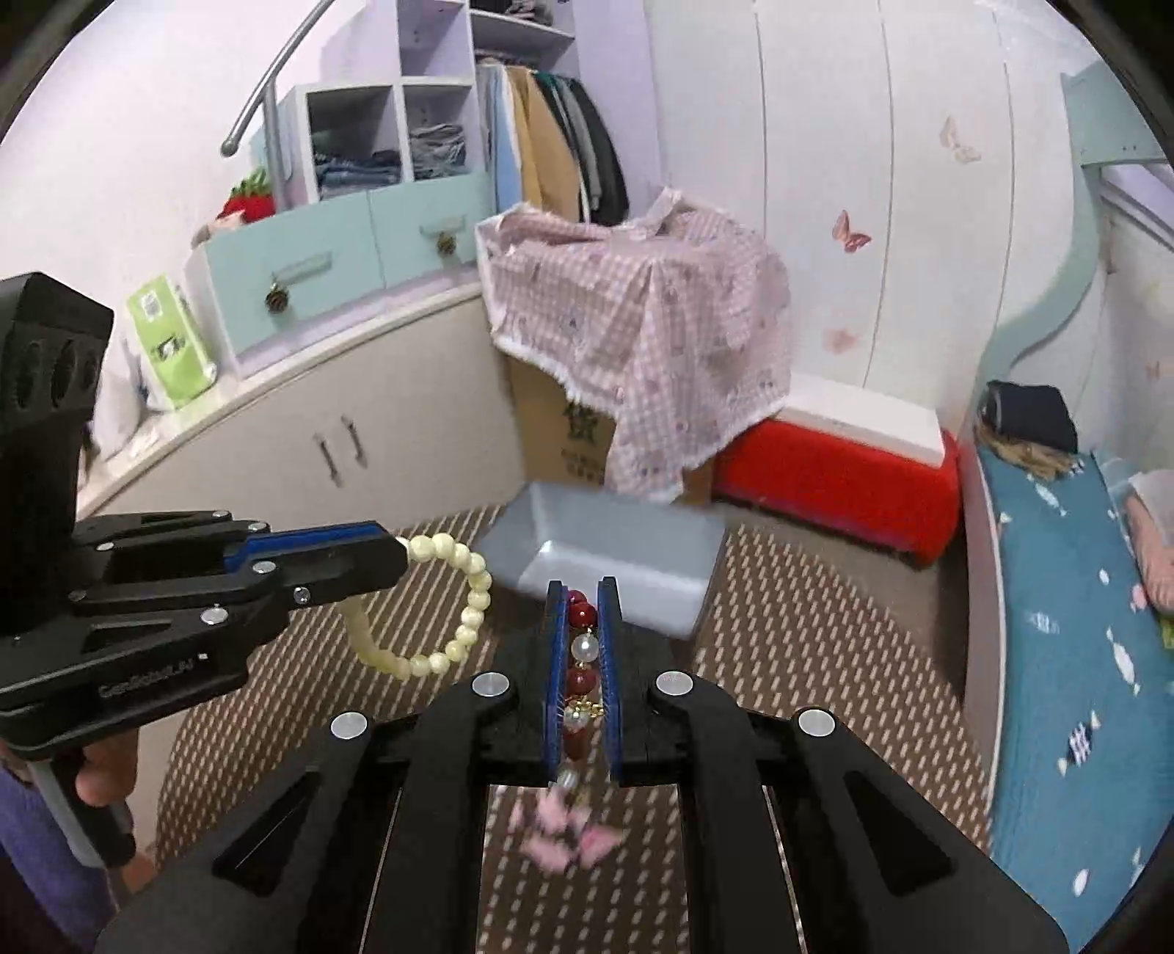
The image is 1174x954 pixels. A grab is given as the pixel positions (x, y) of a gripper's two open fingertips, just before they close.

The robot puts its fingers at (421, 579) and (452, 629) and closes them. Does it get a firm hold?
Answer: Yes

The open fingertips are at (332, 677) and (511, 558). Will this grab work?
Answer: Yes

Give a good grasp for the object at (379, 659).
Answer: [[340, 662], [512, 581]]

